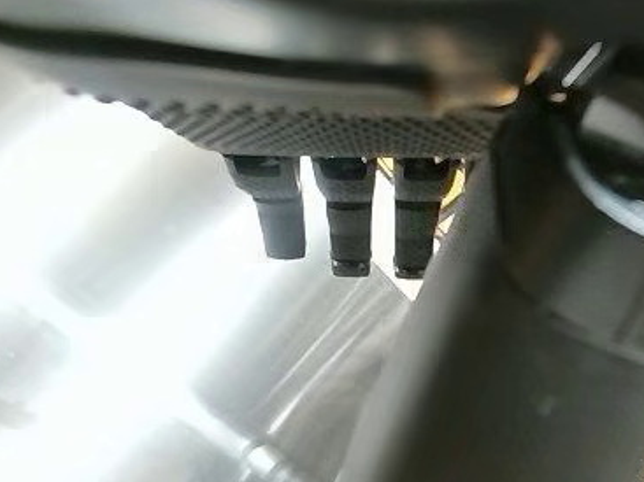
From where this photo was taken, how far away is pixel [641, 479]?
roughly 6.0 centimetres
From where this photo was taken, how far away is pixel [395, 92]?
roughly 5.9 centimetres
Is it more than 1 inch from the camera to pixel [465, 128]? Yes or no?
yes
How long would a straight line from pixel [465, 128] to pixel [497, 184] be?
roughly 1.5 centimetres
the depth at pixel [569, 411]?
roughly 5.5 centimetres
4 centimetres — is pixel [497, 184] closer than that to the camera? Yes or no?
no
